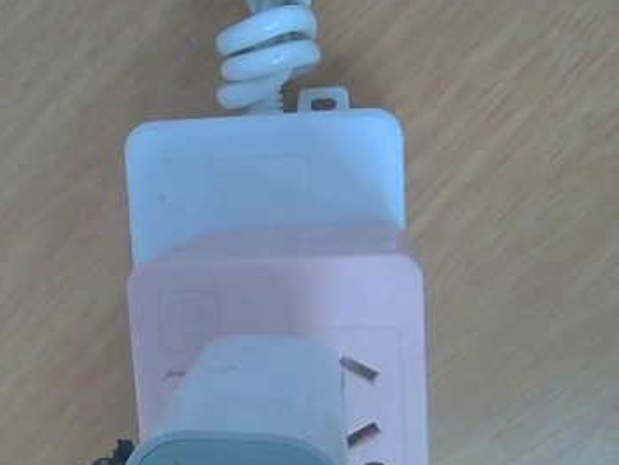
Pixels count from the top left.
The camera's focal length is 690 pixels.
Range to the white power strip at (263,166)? 19.1 cm, roughly.
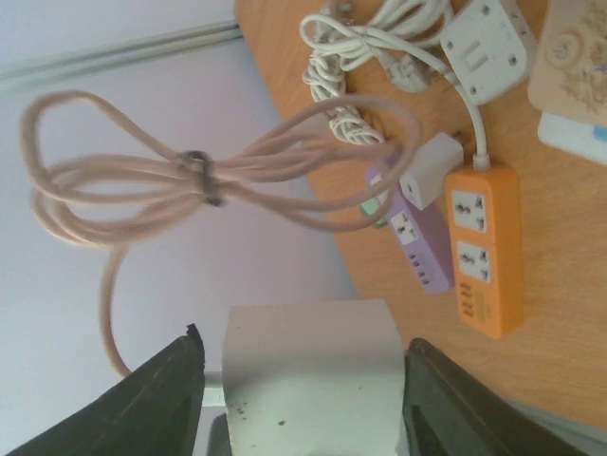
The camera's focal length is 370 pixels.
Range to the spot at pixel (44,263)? 59.0 cm, roughly.
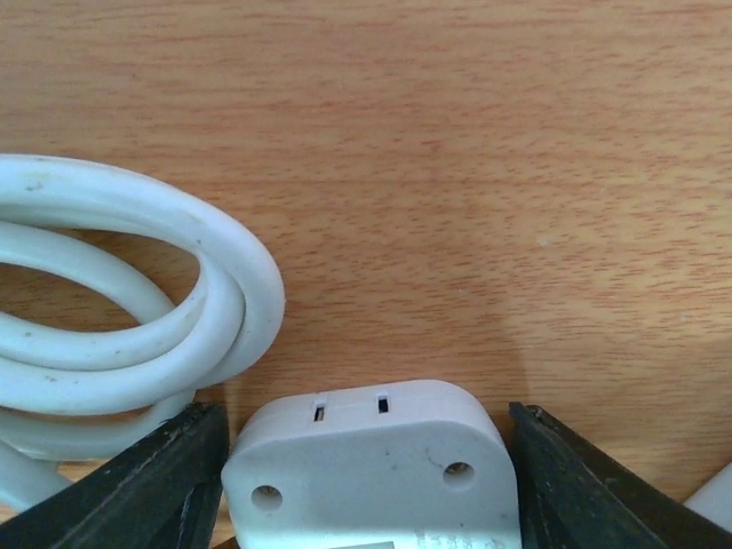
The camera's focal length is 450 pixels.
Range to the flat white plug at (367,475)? 7.9 cm, roughly.
